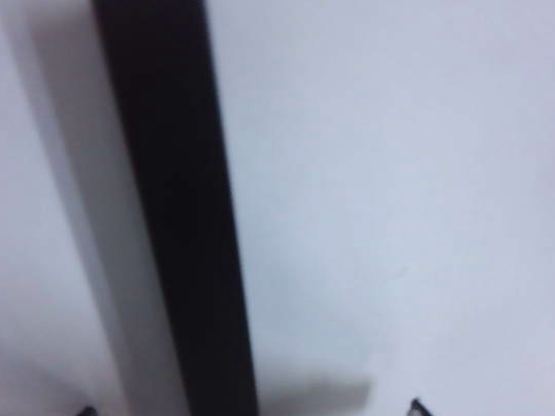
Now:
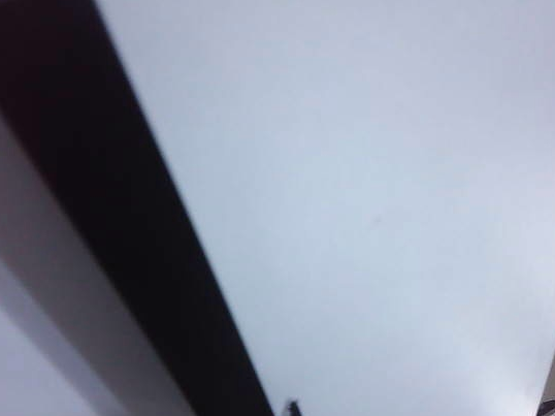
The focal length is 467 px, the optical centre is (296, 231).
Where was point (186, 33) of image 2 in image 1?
out of view
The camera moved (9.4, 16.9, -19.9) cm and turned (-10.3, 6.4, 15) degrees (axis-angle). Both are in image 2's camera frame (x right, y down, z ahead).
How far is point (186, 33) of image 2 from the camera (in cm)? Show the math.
In image 1: out of view, so can't triangulate
Estimated depth ≈ 9.0 cm
